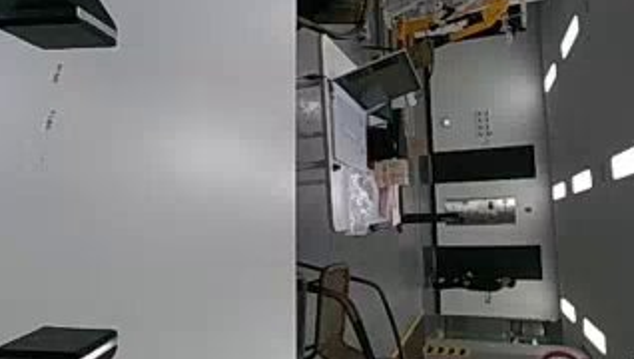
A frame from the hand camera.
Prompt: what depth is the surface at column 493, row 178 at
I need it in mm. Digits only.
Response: 8844

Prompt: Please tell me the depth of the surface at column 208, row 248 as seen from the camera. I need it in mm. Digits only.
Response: 489

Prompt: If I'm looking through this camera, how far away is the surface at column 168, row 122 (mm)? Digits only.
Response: 435

